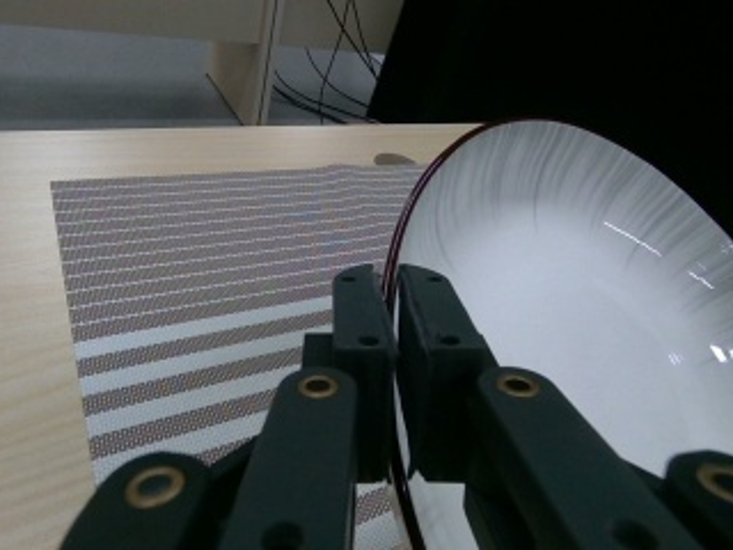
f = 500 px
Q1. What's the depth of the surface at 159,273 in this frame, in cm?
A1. About 30.1 centimetres.

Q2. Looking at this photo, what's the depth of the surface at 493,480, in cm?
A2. The camera is 6.6 centimetres from the surface at 493,480.

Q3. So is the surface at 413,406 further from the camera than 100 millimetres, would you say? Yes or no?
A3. no

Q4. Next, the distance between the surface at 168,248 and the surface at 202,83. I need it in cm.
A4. roughly 182.5 centimetres

